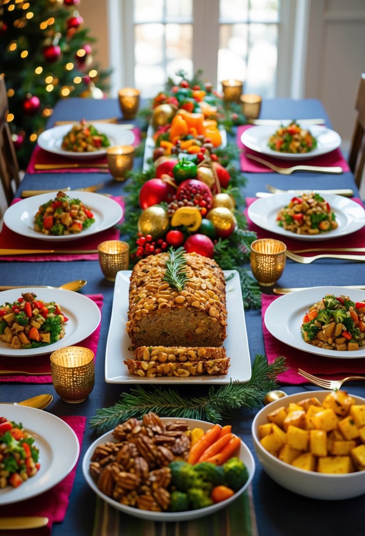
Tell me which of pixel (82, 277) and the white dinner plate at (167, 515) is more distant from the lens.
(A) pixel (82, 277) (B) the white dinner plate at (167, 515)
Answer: A
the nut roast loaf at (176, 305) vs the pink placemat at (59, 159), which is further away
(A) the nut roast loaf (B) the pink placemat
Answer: B
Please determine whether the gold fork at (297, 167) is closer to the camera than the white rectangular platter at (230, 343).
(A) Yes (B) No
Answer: B
